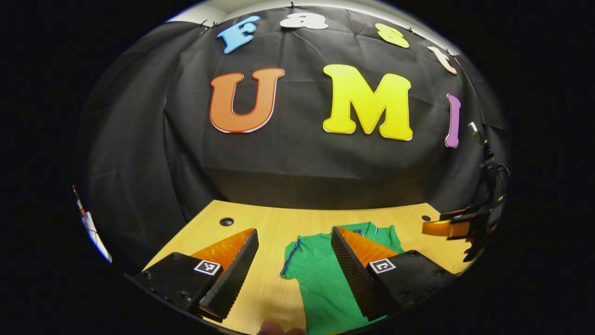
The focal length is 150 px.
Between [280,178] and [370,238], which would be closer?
[370,238]

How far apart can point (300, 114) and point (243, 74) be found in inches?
11.81

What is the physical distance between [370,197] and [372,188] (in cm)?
4.7

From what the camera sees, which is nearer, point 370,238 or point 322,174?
point 370,238

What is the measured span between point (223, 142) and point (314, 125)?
0.331m

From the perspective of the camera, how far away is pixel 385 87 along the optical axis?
15.88 inches

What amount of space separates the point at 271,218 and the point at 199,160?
1.279 feet

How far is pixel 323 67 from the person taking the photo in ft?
1.335

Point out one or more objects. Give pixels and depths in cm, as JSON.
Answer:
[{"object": "shirt", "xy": [320, 279], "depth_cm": 24.8}]

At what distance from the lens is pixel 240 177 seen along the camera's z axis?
1.743 ft

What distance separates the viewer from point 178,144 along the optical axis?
0.479 meters

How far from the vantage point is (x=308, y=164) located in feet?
1.652

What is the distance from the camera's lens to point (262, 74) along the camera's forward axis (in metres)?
0.429

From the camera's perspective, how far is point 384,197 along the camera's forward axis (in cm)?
53.4

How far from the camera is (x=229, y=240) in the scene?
0.353 ft

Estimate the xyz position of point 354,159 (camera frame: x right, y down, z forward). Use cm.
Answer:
(19.9, -4.1, 48.6)

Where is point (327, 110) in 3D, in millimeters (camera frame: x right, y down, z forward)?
(101, -223, 454)
